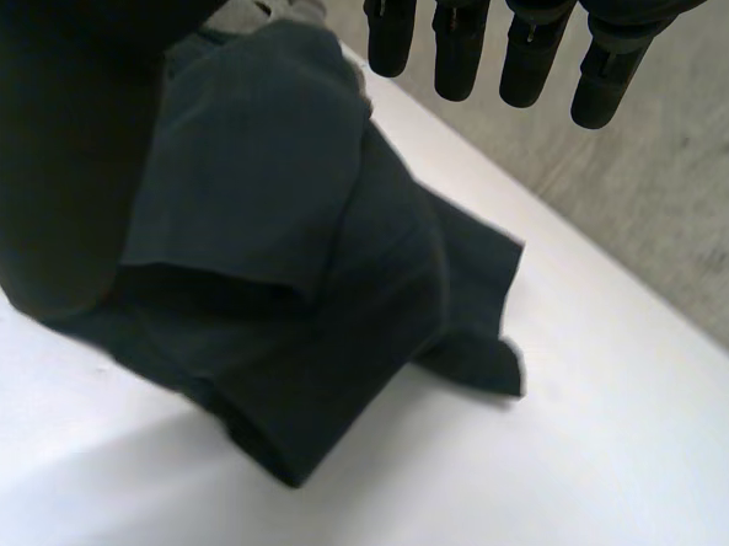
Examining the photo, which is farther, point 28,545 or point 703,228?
point 703,228

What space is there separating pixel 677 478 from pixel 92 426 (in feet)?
1.110

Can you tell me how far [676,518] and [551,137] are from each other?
18.90 inches

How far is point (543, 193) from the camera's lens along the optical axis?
2.130 feet

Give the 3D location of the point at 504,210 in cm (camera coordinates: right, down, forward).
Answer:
(16.1, -7.1, 55.4)

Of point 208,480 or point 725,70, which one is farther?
point 725,70

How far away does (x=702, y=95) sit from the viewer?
0.519 meters

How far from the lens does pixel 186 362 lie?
19.9 centimetres

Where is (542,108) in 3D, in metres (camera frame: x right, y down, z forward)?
(0.234, -0.215, 0.631)

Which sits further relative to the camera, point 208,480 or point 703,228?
point 703,228

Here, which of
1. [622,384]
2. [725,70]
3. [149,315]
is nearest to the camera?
[149,315]

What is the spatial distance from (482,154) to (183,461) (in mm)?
616

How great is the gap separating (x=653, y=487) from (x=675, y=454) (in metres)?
0.056

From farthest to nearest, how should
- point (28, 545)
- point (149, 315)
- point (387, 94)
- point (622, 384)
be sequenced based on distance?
1. point (387, 94)
2. point (622, 384)
3. point (149, 315)
4. point (28, 545)

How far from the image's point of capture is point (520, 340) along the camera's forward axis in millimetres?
351

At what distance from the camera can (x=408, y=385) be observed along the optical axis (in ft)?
0.861

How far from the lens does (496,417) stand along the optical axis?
0.274 meters

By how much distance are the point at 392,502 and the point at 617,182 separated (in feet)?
1.737

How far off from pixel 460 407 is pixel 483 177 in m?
0.411

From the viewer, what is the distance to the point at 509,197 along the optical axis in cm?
59.9

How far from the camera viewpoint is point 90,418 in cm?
17.5

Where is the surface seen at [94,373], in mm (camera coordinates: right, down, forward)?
(-106, 39, 188)

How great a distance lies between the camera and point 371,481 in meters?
0.208
